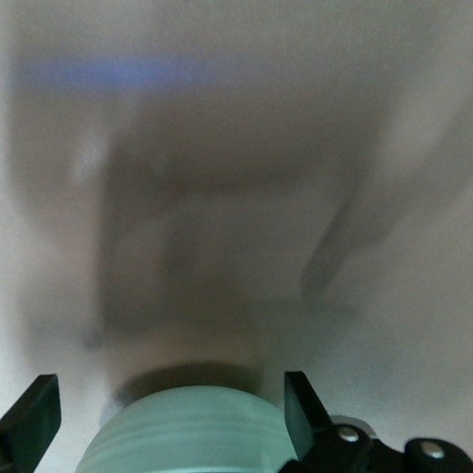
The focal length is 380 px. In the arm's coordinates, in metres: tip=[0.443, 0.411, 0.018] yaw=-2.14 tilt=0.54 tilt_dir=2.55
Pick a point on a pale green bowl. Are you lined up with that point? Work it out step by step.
Pale green bowl: at (197, 429)
Where the gripper would land: (173, 376)
Gap right in the picture ~ 0.011 m
Gap up in the picture ~ -0.007 m
Picture right, in the arm's axes = (cos(yaw), sin(yaw)) = (cos(-2.14), sin(-2.14)) = (-0.539, -0.842)
Picture up, in the arm's axes = (-sin(yaw), cos(yaw)) = (0.842, -0.539)
Move = gap right * picture right + gap up * picture up = 0.011 * (-0.539, -0.842) + (-0.007) * (0.842, -0.539) = (-0.012, -0.005) m
New position = tip + move = (0.443, 0.411) + (-0.012, -0.005) = (0.431, 0.406) m
Length of the move = sqrt((-0.012)**2 + (-0.005)**2) = 0.013 m
Lined up (within 0.02 m)? 0.013 < 0.02, so yes
